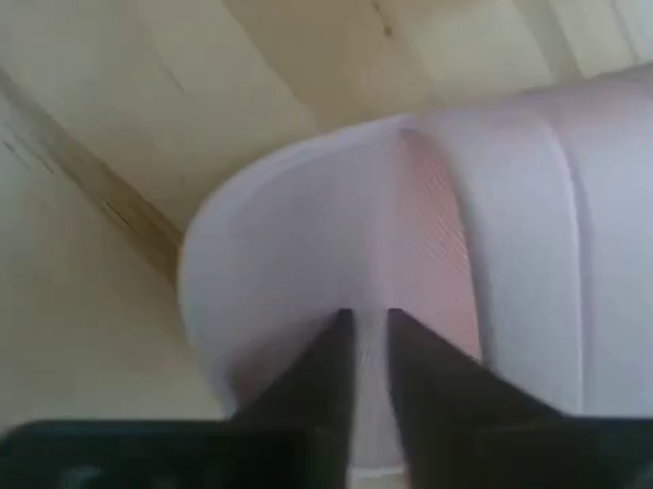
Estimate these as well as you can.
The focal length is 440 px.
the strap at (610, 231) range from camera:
10.2cm.
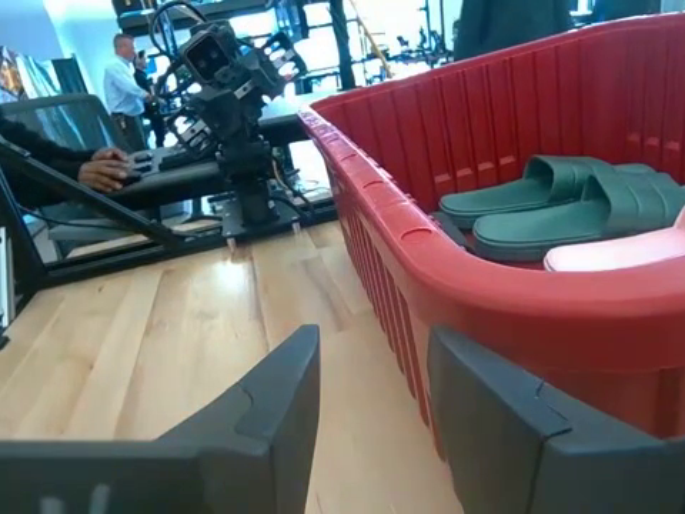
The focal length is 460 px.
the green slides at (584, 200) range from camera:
53.0cm.
